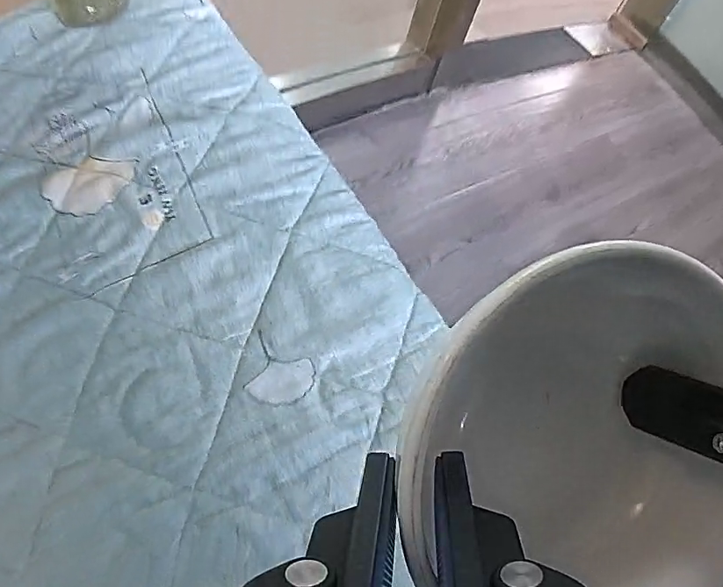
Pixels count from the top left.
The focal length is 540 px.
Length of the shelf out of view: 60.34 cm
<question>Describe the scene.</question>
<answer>A black gripper is at the rim of a pale, rounded container beside a light blue quilted cloth with leaf designs. A dark object sticks into view at the right, inside the container's outline. Behind them are a greyish wood-look floor and a door or window frame.</answer>
<question>Find the depth of the point at [493, 214].</question>
<answer>Approximately 109.7 cm</answer>
<question>What's the distance from my viewpoint to the point at [181, 57]?</question>
<answer>Approximately 49.7 cm</answer>
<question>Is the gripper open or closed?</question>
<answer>The gripper is partly open, with its jaws on either side of the rim.</answer>
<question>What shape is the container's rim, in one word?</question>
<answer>Round</answer>
<question>Give the 3D distance separating the point at [706, 211] and the quilt-covered worktop @ [68, 333].</question>
<answer>Approximately 146.7 cm</answer>
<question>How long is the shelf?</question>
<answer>The shelf is 60.34 cm long.</answer>
<question>From the viewpoint of this shot, is the quilt-covered worktop @ [68, 333] under 30 cm away?</question>
<answer>No</answer>
